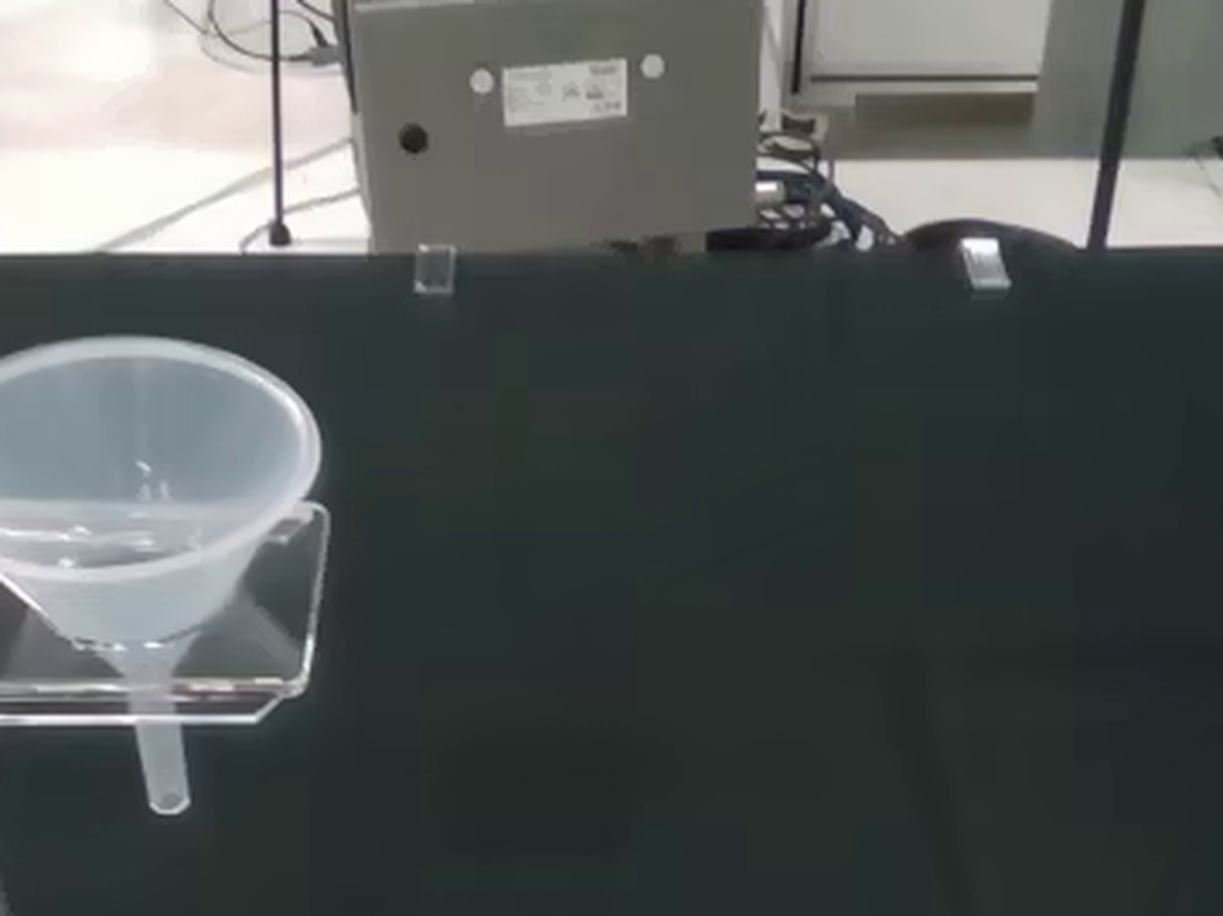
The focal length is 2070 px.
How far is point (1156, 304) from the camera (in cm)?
99.8
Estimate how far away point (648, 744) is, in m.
0.742
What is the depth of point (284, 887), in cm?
68.2
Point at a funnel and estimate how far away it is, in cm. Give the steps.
Position in the image: (110, 471)
Edge pixels: (45, 615), (301, 406)
Span in the image = sqrt((301 - 45)^2 + (615 - 406)^2) = 330 px
True span ≈ 7.6 cm
Distance = focal length * true span / span in the image = 2070 * 7.6 / 330 = 47.7 cm
